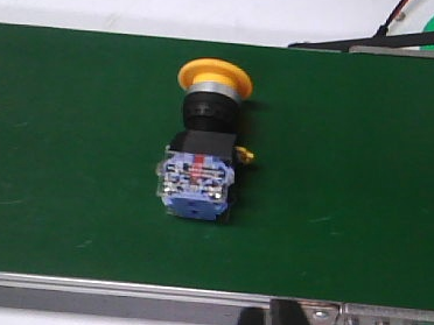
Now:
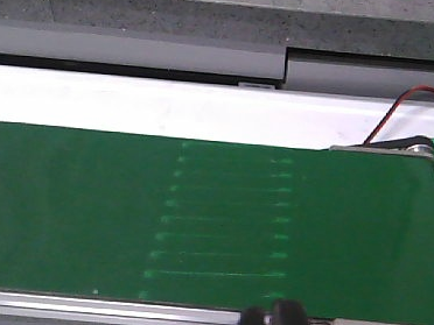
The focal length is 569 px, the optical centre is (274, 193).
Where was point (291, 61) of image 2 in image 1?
out of view
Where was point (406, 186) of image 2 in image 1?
out of view
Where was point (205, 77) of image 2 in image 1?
out of view
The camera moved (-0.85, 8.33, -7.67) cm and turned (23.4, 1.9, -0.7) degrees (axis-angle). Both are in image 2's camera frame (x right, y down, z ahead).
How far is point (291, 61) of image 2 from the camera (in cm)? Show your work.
In image 1: out of view, so can't triangulate
Depth by eye ~ 52.8 cm
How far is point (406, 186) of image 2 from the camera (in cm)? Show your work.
In image 1: out of view, so can't triangulate
Depth by eye ~ 36.8 cm
